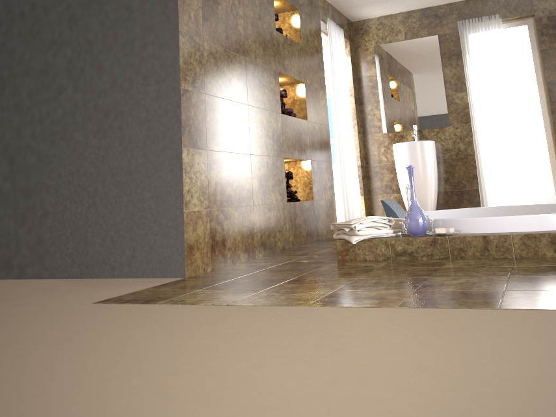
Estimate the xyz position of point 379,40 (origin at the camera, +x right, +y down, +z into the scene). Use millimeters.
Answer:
(1237, -2001, 6568)

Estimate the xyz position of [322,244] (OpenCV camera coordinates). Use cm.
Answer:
(37, 28, 486)

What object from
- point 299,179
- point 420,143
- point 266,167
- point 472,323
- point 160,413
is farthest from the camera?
point 420,143

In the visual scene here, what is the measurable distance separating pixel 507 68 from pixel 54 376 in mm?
5752

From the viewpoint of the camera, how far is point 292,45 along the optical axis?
4877mm

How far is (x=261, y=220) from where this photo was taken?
4.14m

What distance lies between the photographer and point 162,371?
150 cm

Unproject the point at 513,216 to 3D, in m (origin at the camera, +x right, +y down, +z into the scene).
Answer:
(1.32, 0.04, 3.23)

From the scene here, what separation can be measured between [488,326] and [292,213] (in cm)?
301

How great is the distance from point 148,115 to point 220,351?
2036mm

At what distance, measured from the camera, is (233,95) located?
12.6 feet

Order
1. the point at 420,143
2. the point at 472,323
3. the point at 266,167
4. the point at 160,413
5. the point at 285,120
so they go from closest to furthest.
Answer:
the point at 160,413, the point at 472,323, the point at 266,167, the point at 285,120, the point at 420,143

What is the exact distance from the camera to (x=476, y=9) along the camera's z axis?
608 centimetres

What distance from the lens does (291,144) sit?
15.5 feet

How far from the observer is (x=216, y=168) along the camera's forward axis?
11.8ft

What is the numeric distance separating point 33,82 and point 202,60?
1.21 m

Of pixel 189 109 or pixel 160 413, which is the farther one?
pixel 189 109

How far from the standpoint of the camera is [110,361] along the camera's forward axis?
1625 mm

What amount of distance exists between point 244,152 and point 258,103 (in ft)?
1.53

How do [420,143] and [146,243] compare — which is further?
[420,143]

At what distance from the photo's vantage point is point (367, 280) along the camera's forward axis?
8.85 feet

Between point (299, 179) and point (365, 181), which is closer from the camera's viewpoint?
point (299, 179)

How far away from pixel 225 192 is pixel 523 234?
5.79ft
